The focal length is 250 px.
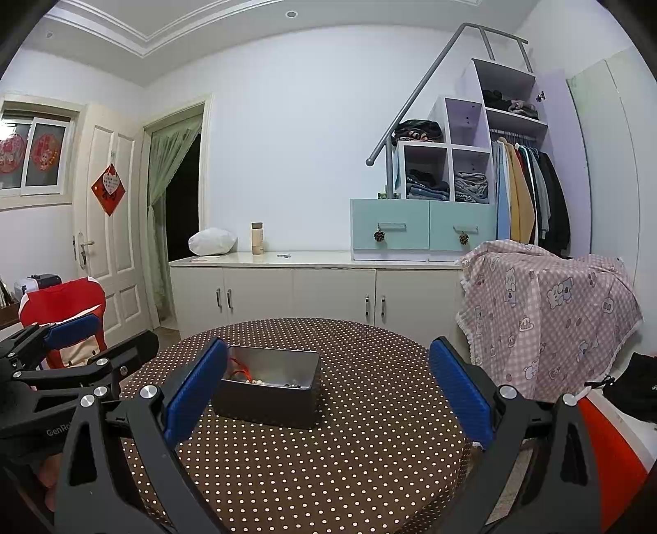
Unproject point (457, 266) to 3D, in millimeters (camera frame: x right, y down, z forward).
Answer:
(572, -9, 1021)

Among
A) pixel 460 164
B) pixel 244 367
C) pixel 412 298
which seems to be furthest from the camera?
pixel 460 164

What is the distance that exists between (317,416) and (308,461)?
0.254 ft

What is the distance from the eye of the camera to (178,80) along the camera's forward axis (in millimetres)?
1530

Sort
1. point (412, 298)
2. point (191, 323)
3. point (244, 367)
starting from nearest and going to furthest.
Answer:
1. point (244, 367)
2. point (412, 298)
3. point (191, 323)

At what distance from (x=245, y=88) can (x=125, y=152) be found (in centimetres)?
114.9

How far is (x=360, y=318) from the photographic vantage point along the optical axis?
44.41 inches

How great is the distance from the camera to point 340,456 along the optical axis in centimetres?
22.4

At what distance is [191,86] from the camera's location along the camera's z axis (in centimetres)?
152.5

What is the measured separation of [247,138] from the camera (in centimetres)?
152.8

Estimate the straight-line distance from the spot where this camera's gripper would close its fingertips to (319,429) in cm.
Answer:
21.7

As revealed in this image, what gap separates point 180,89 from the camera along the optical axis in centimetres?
154.4

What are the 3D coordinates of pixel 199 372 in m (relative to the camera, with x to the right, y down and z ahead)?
(-0.049, 0.040, 0.083)

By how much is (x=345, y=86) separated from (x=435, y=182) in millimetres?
884

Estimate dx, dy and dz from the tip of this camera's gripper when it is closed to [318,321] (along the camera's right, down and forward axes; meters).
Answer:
(-0.023, 0.096, 0.502)

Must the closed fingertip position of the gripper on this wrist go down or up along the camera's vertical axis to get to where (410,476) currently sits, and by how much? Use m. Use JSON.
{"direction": "down", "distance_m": 0.178}

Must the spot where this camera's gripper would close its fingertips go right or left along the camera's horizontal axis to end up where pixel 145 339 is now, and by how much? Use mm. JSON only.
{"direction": "left", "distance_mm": 109}

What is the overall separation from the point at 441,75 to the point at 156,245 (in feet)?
9.307

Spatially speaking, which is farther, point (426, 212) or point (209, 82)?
point (209, 82)

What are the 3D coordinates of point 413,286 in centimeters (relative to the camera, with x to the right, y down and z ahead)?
(37.6, 8.1, 106.7)

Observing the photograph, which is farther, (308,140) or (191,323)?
(308,140)

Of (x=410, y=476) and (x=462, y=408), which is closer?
(x=462, y=408)

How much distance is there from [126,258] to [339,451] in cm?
223.3

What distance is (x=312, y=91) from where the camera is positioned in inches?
55.00

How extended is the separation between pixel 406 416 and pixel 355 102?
5.442 ft

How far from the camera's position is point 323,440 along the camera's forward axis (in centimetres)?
25.0

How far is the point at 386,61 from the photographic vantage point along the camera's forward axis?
4.151 feet
